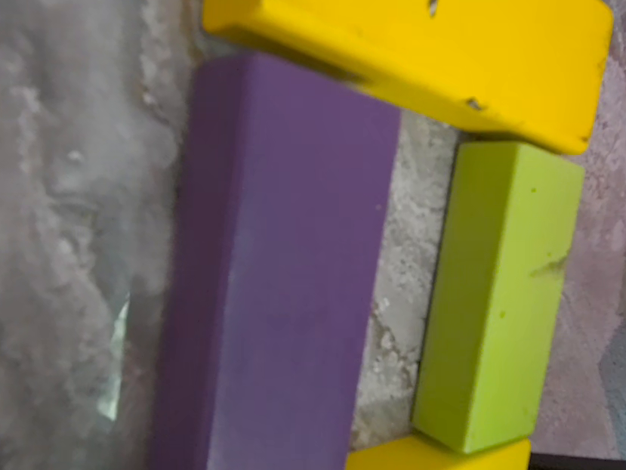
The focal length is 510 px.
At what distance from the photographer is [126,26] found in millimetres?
66

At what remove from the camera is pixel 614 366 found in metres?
0.19

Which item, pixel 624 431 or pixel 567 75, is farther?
pixel 624 431

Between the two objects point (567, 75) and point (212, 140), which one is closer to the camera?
point (212, 140)

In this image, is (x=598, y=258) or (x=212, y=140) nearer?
(x=212, y=140)

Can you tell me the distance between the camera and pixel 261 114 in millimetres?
63

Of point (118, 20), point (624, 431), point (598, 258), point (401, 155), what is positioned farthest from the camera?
point (624, 431)

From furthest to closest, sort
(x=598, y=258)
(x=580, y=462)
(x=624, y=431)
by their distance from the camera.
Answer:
(x=624, y=431)
(x=598, y=258)
(x=580, y=462)

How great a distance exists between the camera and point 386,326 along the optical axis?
4.17 inches

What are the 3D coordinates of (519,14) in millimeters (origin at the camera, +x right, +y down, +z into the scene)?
(36, -36, 95)

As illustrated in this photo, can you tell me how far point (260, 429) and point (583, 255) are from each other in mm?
132

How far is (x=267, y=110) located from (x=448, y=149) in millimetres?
60

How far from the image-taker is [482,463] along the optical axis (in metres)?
0.11

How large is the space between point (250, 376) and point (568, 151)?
0.09 meters

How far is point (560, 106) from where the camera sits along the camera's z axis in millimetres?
109

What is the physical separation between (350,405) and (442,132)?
0.192 ft

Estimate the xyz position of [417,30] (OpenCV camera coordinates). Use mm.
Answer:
(15, -28, 78)

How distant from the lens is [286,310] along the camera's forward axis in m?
0.07

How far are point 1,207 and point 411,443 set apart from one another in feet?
0.29

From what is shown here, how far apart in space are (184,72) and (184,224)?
2.0 cm

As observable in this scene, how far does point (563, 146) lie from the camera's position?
0.373 ft

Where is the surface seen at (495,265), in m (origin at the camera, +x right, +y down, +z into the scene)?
(0.036, 0.006, 0.103)

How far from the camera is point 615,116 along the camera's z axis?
0.535 feet
